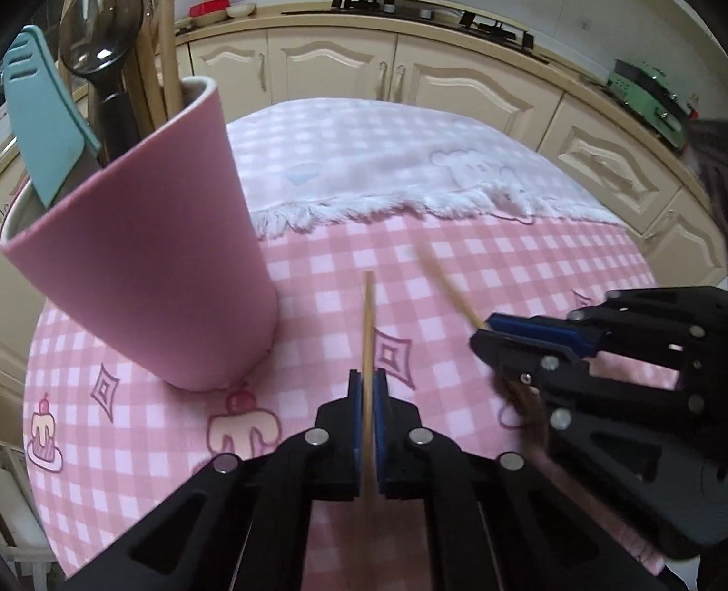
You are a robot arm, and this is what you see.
How long would a straight line from the white fringed towel near (409, 167) to the round table near (123, 415) be?
A. 8 centimetres B. 14 centimetres C. 44 centimetres D. 25 centimetres
-> D.
Identify the one closer to the camera: the round table near (123, 415) or the pink utensil holder near (172, 253).
A. the round table B. the pink utensil holder
-> B.
Between the wooden chopstick near (368, 320) and the spot at (293, 236), which is at greater depth?
A. the wooden chopstick near (368, 320) B. the spot at (293, 236)
-> B.
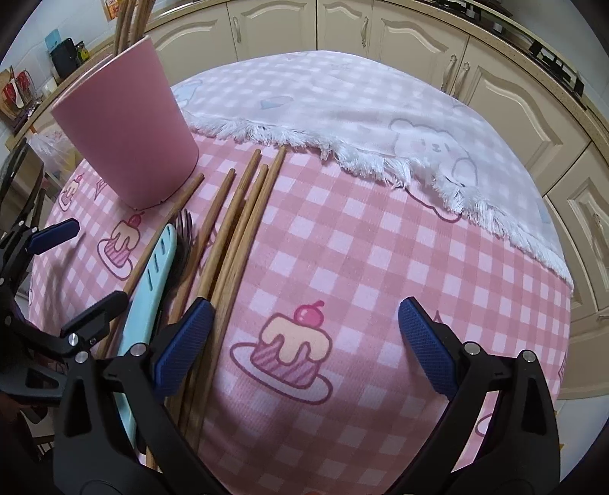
How long would a straight line from the white fringed cloth near (361, 99) to the light blue knife near (152, 278) be?
A. 22 centimetres B. 36 centimetres
-> A.
Identify the one closer to the camera: the white fringed cloth near (361, 99) or the spot at (468, 298).
A. the white fringed cloth near (361, 99) B. the spot at (468, 298)
-> B.
Between the dark fork near (185, 235) and the spot at (231, 196), which is at greater depth?
A. the dark fork near (185, 235) B. the spot at (231, 196)
-> B.
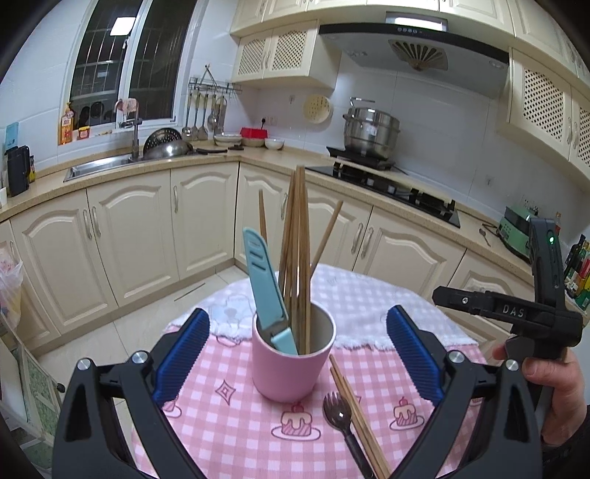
How long would a straight line from the pink checked cloth near (229, 416) to the pink cup near (292, 362) be?
A. 37 centimetres B. 64 centimetres C. 21 centimetres D. 12 centimetres
-> D.
Identify the one closer to the camera: the pink cup near (292, 362) or the steel pot near (370, 131).
A. the pink cup B. the steel pot
-> A.
Between the dark spork near (340, 416) and the spot at (396, 190), which is at greater depth?
A. the dark spork near (340, 416) B. the spot at (396, 190)
-> B.
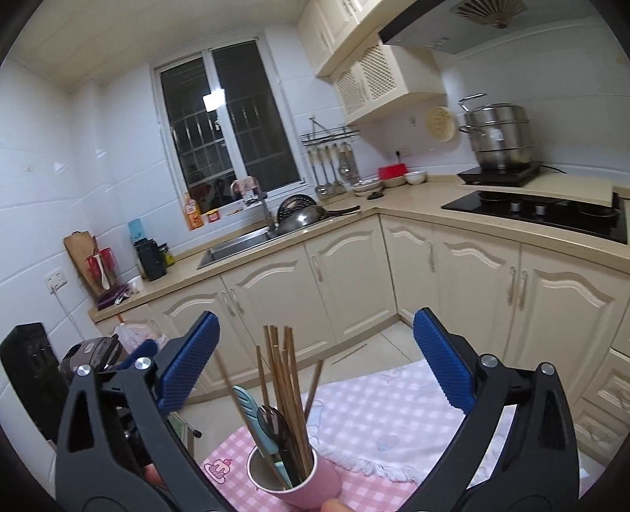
How long would a straight line from the spot at (197, 138) to the pale blue utensil near (251, 418) be?
A. 274 centimetres B. 175 centimetres
-> B.
Identify the one closer to the camera: the dark spoon near (274, 419) or the checked cloth near (393, 414).
A. the checked cloth B. the dark spoon
-> B.
Between the spot at (341, 94) and the pale blue utensil near (251, 418), which is at greater depth?
A. the pale blue utensil near (251, 418) B. the spot at (341, 94)
-> B.
